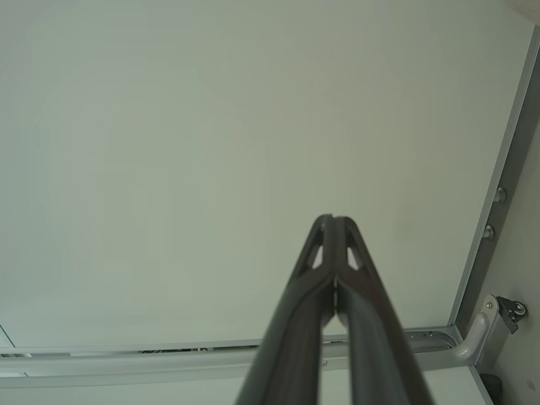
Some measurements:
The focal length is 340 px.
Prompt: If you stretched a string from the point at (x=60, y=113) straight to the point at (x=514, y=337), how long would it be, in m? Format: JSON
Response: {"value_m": 1.025}

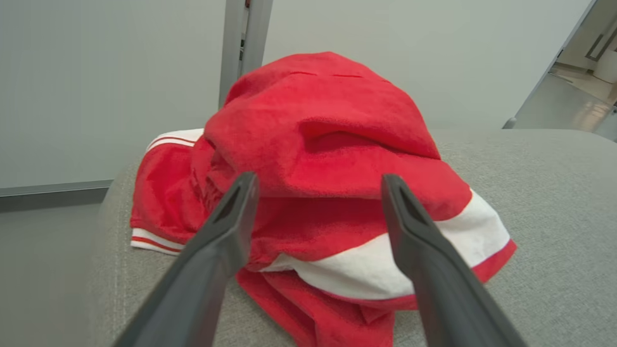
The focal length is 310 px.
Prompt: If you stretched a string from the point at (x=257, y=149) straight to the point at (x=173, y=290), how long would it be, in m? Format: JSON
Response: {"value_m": 0.089}

